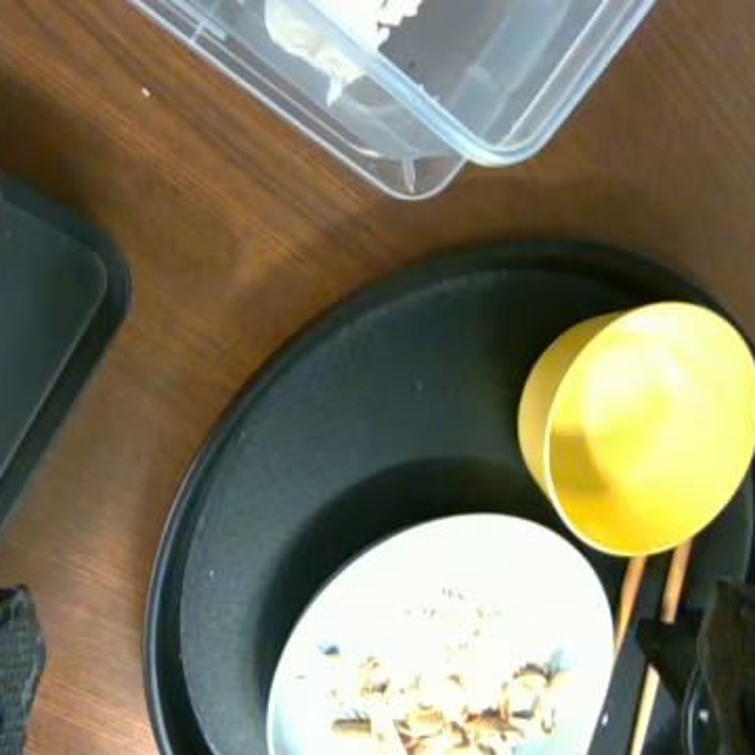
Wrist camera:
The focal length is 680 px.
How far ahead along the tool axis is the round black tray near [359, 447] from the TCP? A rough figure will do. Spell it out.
Twenty centimetres.
